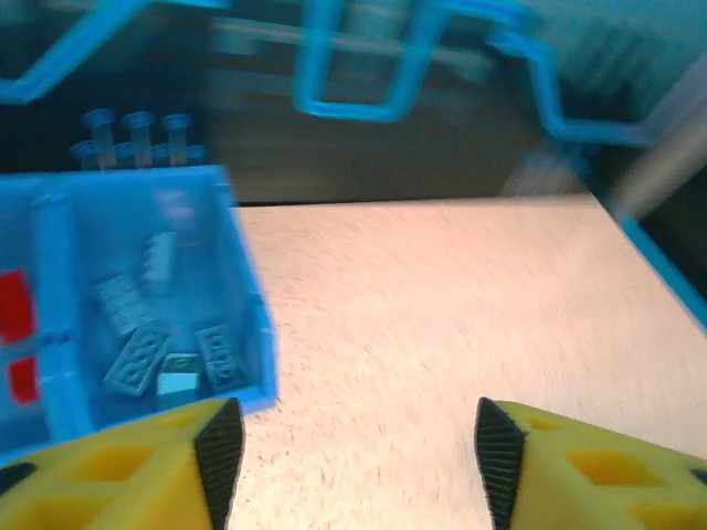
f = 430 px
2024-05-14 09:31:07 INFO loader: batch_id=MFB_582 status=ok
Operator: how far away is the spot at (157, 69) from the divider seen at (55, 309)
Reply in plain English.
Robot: About 24.5 cm apart.
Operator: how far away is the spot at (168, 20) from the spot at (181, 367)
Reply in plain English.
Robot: It comes to 31.4 cm.
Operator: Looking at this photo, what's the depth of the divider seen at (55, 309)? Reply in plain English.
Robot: Somewhere near 31.3 cm.
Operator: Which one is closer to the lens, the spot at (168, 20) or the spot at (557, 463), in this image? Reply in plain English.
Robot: That would be the spot at (557, 463).
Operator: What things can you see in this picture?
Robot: Blue bin, toy bricks, tabletop, yellow gripper fingers, blue frame
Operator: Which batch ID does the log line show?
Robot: MFB_582
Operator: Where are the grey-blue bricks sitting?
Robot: They are lying inside the right-hand compartment of the blue bin.
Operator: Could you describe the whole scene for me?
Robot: A wrist or gripper camera looks out over a pale, speckled tabletop, with two yellow and black fingers at the bottom edge. On the left is a blue bin holding red pieces on one side and grey-blue toy bricks on the other. Behind the table is a dark, blurry background with bent blue tubing or framework.
